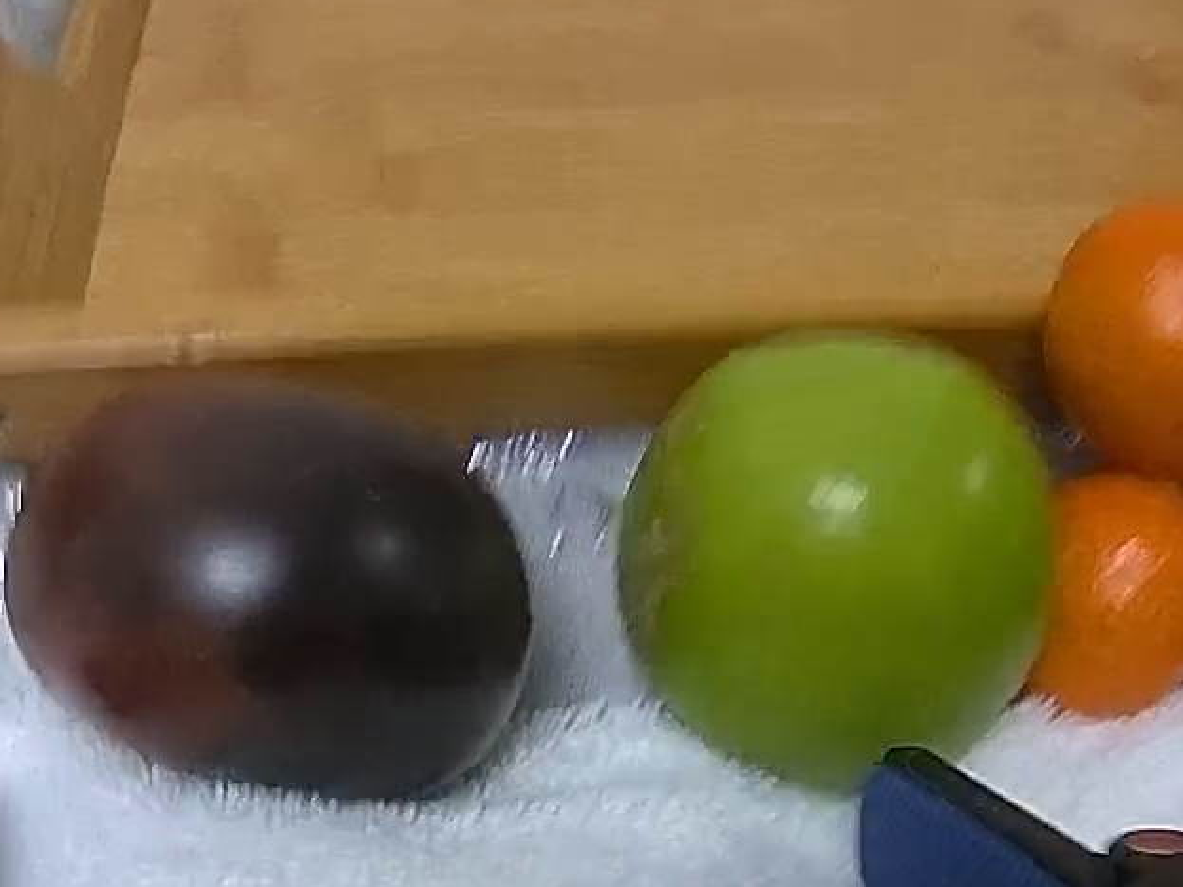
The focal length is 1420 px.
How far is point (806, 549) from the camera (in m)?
0.16
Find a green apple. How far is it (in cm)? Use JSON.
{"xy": [834, 551], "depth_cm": 16.1}
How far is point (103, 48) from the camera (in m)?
0.29
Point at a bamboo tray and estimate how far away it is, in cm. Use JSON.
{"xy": [616, 111], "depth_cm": 28.5}
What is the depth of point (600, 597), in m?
0.20
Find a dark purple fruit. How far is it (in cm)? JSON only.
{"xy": [272, 618], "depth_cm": 14.4}
